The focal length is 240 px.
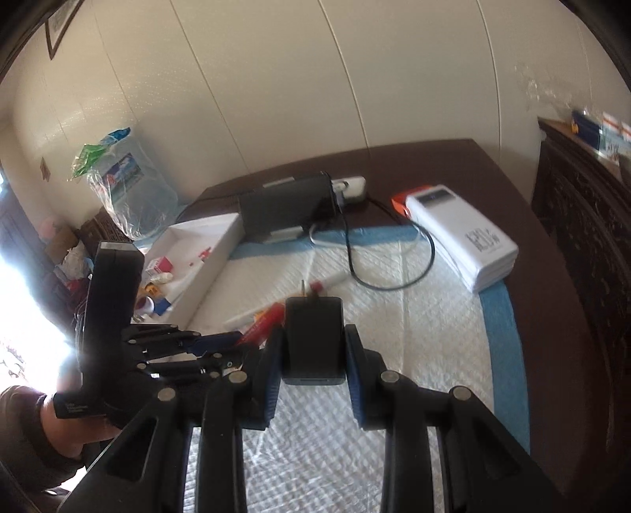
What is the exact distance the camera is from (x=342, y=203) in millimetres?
342

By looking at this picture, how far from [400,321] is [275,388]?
171 millimetres

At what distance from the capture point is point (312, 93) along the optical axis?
0.51 meters

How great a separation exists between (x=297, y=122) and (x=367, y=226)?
1.423 ft

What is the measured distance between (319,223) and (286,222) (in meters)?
0.05

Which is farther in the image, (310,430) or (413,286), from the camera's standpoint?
(413,286)

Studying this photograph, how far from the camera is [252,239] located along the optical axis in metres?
0.41

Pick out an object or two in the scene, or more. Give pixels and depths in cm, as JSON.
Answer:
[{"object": "black plug adapter", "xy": [314, 336], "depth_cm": 11.0}]

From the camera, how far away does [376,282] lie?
266mm

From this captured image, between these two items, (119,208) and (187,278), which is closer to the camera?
(187,278)

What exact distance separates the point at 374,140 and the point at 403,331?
540mm

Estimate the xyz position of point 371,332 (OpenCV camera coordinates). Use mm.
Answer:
(56, 64, 226)

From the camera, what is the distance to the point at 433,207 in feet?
0.85

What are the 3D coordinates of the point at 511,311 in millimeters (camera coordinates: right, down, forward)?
(197, 45, 179)

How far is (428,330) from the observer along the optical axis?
8.06 inches

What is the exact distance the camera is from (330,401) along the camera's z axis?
0.625ft

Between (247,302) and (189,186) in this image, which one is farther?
(189,186)

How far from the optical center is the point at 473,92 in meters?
0.38
